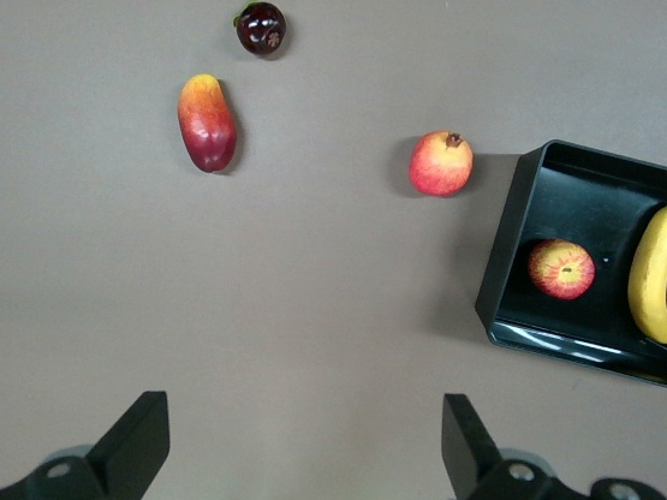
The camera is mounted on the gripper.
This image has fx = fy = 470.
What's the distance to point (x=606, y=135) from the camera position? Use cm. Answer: It's roughly 59.9 centimetres from the lens.
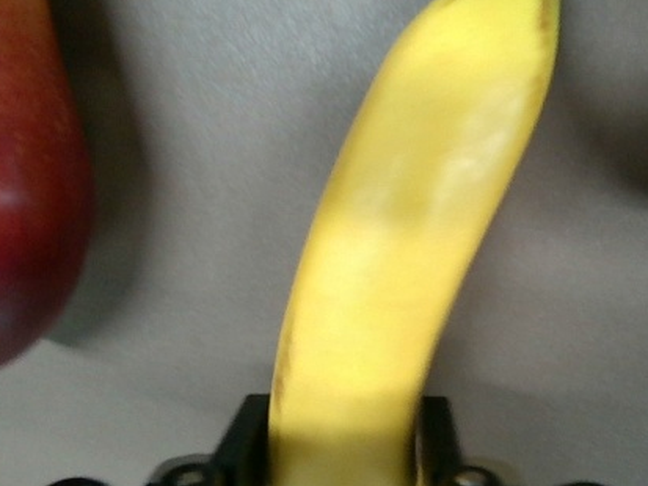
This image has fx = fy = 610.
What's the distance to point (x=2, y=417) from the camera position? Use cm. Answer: It's roughly 21.0 centimetres from the lens.
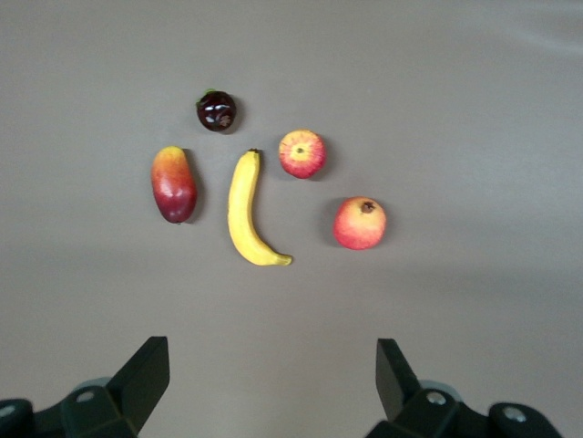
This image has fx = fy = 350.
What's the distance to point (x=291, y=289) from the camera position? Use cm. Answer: It's roughly 59.2 centimetres from the lens.
